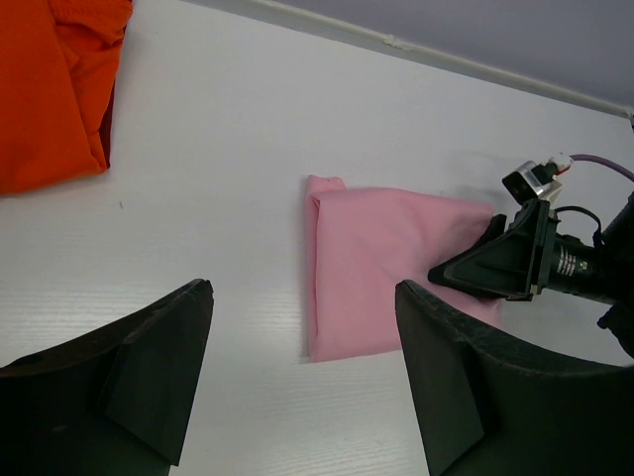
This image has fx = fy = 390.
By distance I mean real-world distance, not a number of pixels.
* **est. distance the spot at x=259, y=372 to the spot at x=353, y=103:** 32.7 centimeters.
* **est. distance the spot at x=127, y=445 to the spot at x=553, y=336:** 54.8 centimeters.
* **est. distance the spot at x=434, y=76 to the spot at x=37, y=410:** 58.1 centimeters.
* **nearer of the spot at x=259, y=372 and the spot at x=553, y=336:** The spot at x=259, y=372.
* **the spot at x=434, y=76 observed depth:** 53.8 centimeters.
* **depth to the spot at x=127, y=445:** 8.4 centimeters.
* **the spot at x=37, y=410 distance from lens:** 5.7 centimeters.
